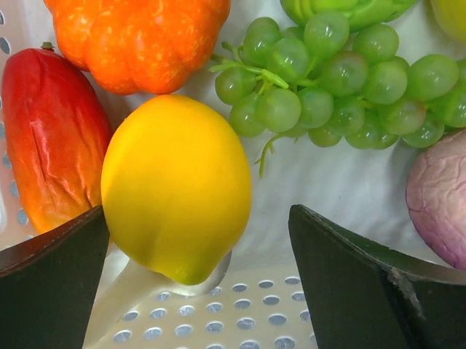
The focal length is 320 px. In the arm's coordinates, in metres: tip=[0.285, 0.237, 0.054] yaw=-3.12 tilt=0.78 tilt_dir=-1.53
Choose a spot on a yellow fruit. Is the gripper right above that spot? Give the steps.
Yellow fruit: pixel (177, 174)
Spot straight below the gripper: (198, 210)
Gap right in the image ≈ -0.007 m
Gap up in the image ≈ 0.021 m
Image right, in the arm's axes = (cos(yaw), sin(yaw)) = (cos(-3.12), sin(-3.12)) = (-1.000, -0.022)
Image up, in the arm's axes = (-sin(yaw), cos(yaw)) = (0.022, -1.000)
Move = gap right × image right + gap up × image up = -0.007 × (-1.000, -0.022) + 0.021 × (0.022, -1.000) = (0.007, -0.021) m
Goal = tip + move = (0.285, 0.237) + (0.007, -0.021) = (0.292, 0.216) m
Length of the move = √(0.007² + (-0.021)²) = 0.022 m
Lined up (within 0.02 m)? 0.022 ≥ 0.02, so no
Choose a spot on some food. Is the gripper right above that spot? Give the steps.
Food: pixel (57, 123)
Spot straight below the gripper: (198, 210)
Gap right in the image ≈ -0.061 m
Gap up in the image ≈ 0.041 m
Image right, in the arm's axes = (cos(yaw), sin(yaw)) = (cos(-3.12), sin(-3.12)) = (-1.000, -0.022)
Image up, in the arm's axes = (-sin(yaw), cos(yaw)) = (0.022, -1.000)
Move = gap right × image right + gap up × image up = -0.061 × (-1.000, -0.022) + 0.041 × (0.022, -1.000) = (0.062, -0.040) m
Goal = tip + move = (0.285, 0.237) + (0.062, -0.040) = (0.347, 0.197) m
Length of the move = √(0.062² + (-0.040)²) = 0.074 m
Lined up (within 0.02 m)? 0.074 ≥ 0.02, so no
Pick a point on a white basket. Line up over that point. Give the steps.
White basket: pixel (344, 181)
Spot straight below the gripper: (198, 210)
Gap right in the image ≈ 0.084 m
Gap up in the image ≈ 0.010 m
Image right, in the arm's axes = (cos(yaw), sin(yaw)) = (cos(-3.12), sin(-3.12)) = (-1.000, -0.022)
Image up, in the arm's axes = (-sin(yaw), cos(yaw)) = (0.022, -1.000)
Move = gap right × image right + gap up × image up = 0.084 × (-1.000, -0.022) + 0.010 × (0.022, -1.000) = (-0.084, -0.012) m
Goal = tip + move = (0.285, 0.237) + (-0.084, -0.012) = (0.201, 0.225) m
Length of the move = √((-0.084)² + (-0.012)²) = 0.085 m
Already lined up (within 0.02 m)? 0.085 ≥ 0.02, so no
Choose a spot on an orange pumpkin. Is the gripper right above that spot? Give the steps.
Orange pumpkin: pixel (140, 41)
Spot straight below the gripper: (198, 210)
Gap right in the image ≈ -0.022 m
Gap up in the image ≈ 0.074 m
Image right, in the arm's axes = (cos(yaw), sin(yaw)) = (cos(-3.12), sin(-3.12)) = (-1.000, -0.022)
Image up, in the arm's axes = (-sin(yaw), cos(yaw)) = (0.022, -1.000)
Move = gap right × image right + gap up × image up = -0.022 × (-1.000, -0.022) + 0.074 × (0.022, -1.000) = (0.024, -0.074) m
Goal = tip + move = (0.285, 0.237) + (0.024, -0.074) = (0.309, 0.163) m
Length of the move = √(0.024² + (-0.074)²) = 0.078 m
Lined up (within 0.02 m)? 0.078 ≥ 0.02, so no
